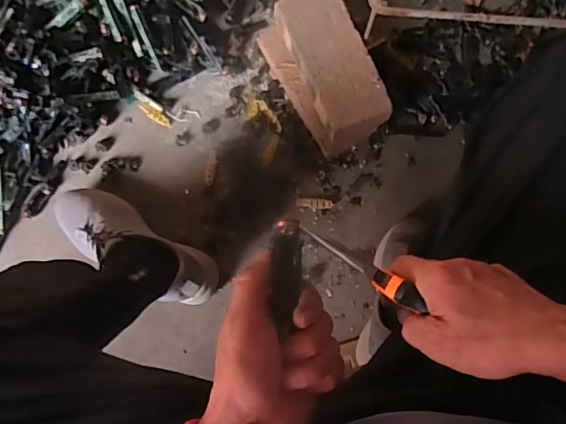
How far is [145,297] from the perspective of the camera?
0.62m

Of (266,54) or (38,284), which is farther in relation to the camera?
(266,54)

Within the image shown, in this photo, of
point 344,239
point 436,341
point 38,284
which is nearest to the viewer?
point 436,341

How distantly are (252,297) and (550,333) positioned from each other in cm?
17.4

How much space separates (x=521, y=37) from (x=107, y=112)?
2.219 ft

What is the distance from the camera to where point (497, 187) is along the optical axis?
15.81 inches

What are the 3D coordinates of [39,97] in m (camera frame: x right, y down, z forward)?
(-0.347, -0.157, 0.775)

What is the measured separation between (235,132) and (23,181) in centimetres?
32.6

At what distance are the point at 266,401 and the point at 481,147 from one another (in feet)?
0.99

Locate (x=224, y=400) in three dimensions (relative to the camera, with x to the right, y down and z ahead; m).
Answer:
(-0.032, 0.107, 0.267)

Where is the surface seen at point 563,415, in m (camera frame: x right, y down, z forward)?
(0.174, 0.126, 0.276)

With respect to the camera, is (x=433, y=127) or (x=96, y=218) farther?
(x=433, y=127)

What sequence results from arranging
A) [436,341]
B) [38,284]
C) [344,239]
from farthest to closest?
[344,239]
[38,284]
[436,341]

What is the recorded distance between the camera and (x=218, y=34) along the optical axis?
2.776 feet

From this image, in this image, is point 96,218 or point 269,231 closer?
point 96,218

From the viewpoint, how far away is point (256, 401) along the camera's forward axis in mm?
271

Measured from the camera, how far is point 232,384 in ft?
0.88

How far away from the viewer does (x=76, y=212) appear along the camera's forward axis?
726 mm

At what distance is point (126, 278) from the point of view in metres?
0.61

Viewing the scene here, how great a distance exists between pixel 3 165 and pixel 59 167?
0.07 metres

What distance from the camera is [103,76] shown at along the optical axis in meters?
0.82

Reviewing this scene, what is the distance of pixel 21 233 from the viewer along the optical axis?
787 mm

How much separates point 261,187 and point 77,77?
0.31 meters
